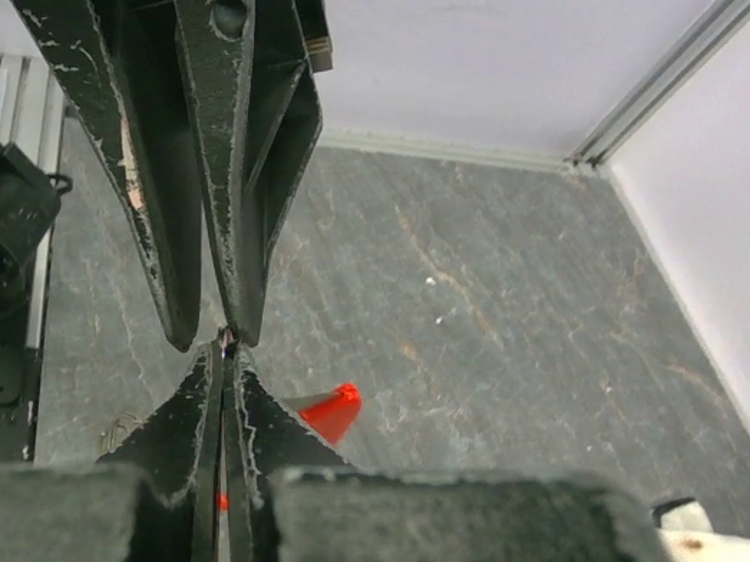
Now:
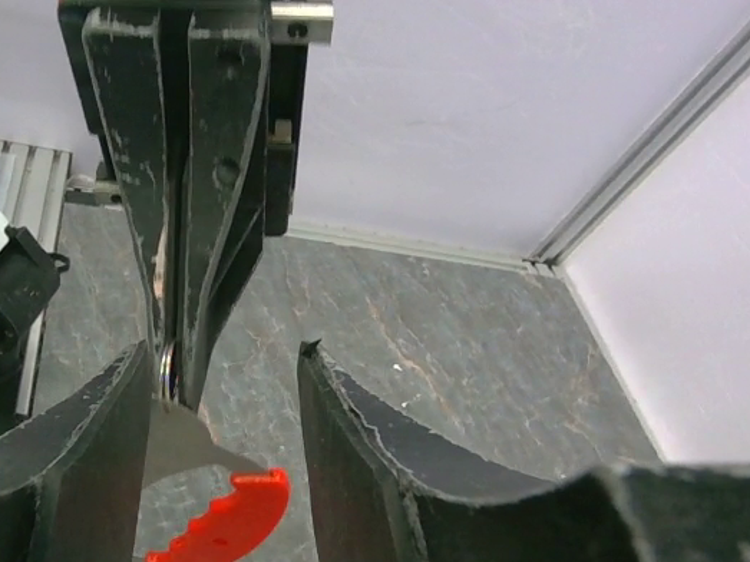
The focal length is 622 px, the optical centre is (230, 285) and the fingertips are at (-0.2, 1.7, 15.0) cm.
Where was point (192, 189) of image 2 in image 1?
[188, 50]
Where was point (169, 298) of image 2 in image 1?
[154, 208]
